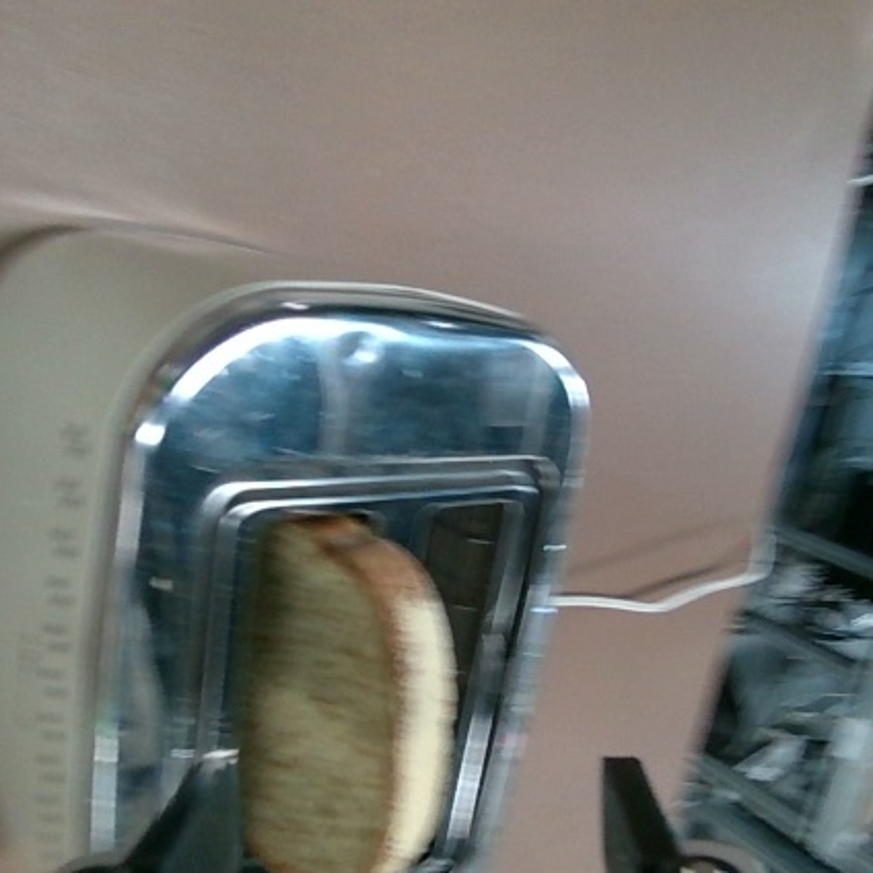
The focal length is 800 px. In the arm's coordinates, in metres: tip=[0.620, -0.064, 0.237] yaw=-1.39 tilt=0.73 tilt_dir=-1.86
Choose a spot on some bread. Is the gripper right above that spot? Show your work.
Bread: pixel (340, 703)
Going straight down, the gripper lands at: (294, 665)
Offset right in the image ≈ 0.007 m
Offset up in the image ≈ -0.008 m
Image right, in the arm's axes = (cos(yaw), sin(yaw)) = (cos(-1.39), sin(-1.39)) = (0.180, -0.984)
Image up, in the arm's axes = (-sin(yaw), cos(yaw)) = (0.984, 0.180)
Move = offset right × image right + offset up × image up = 0.007 × (0.180, -0.984) + (-0.008) × (0.984, 0.180) = (-0.007, -0.008) m
Goal = tip + move = (0.620, -0.064) + (-0.007, -0.008) = (0.613, -0.072) m
Distance to move = √((-0.007)² + (-0.008)²) = 0.011 m
Lined up (within 0.02 m)? 0.011 < 0.02, so yes
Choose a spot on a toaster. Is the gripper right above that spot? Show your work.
Toaster: pixel (219, 598)
Going straight down, the gripper lands at: (294, 665)
Offset right in the image ≈ -0.013 m
Offset up in the image ≈ 0.022 m
Image right, in the arm's axes = (cos(yaw), sin(yaw)) = (cos(-1.39), sin(-1.39)) = (0.180, -0.984)
Image up, in the arm's axes = (-sin(yaw), cos(yaw)) = (0.984, 0.180)
Move = offset right × image right + offset up × image up = -0.013 × (0.180, -0.984) + 0.022 × (0.984, 0.180) = (0.019, 0.017) m
Goal = tip + move = (0.620, -0.064) + (0.019, 0.017) = (0.639, -0.047) m
Distance to move = √(0.019² + 0.017²) = 0.025 m
Lined up (within 0.02 m)? 0.025 ≥ 0.02, so no
